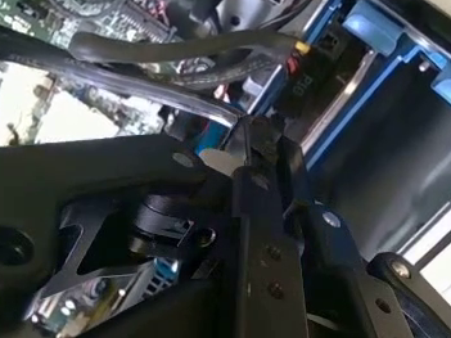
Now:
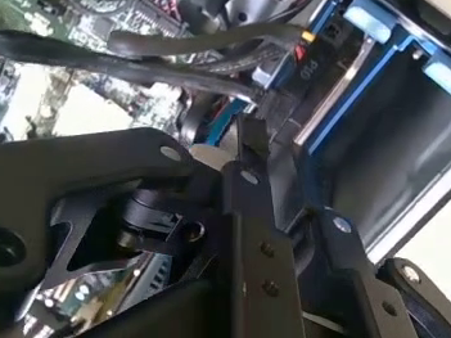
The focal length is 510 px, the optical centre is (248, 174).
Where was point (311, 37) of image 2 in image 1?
[305, 49]
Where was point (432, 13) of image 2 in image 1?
[443, 22]
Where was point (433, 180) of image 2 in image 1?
[443, 208]
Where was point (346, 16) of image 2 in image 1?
[345, 24]
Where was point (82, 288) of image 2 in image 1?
[68, 303]
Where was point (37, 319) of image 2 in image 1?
hidden
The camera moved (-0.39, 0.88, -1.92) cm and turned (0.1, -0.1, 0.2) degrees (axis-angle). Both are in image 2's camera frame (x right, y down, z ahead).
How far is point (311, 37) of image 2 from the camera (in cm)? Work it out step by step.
In image 1: (305, 49)
Lens distortion: small
Without the rotation = (305, 49) rotated by (-0.1, 0.1, -0.2) degrees = (305, 50)
Disparity in y = 50 - 37 = 13 px
Pixels from centre = 50 - 174 = -124 px
Depth = (focal length × move down - pixels from centre × move ahead) / disparity = (510 × 0.88 - (-124) × (-1.92)) / 13 = (448.8 - 238.08) / 13 = 210.72 / 13 = 16.2 cm
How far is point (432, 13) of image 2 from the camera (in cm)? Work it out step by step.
In image 1: (443, 22)
Lens distortion: small
Without the rotation = (443, 22) rotated by (-0.1, 0.1, -0.2) degrees = (443, 22)
Disparity in x = 443 - 432 = 11 px
Pixels from centre = 443 - 248 = 195 px
Depth = (focal length × move right - pixels from centre × move ahead) / disparity = (510 × (-0.39) - 195 × (-1.92)) / 11 = (-198.9 - (-374.4)) / 11 = 175.5 / 11 = 16.0 cm
